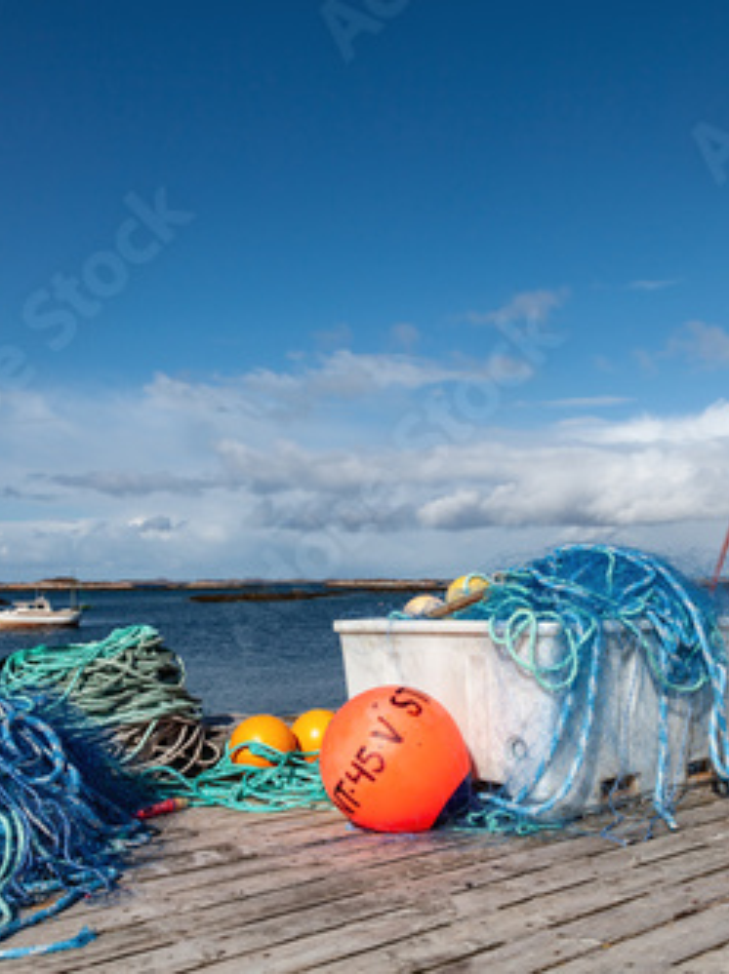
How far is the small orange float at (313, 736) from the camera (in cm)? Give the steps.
Edge pixels: (325, 708), (306, 758)
Actual span ≈ 32.3 cm
Span in pixels = √((325 - 306)² + (758 - 708)²) = 53 px
Focal length ≈ 1080 px
Depth = focal length · actual span / span in pixels = 1080 · 32.3 / 53 = 658.2 cm
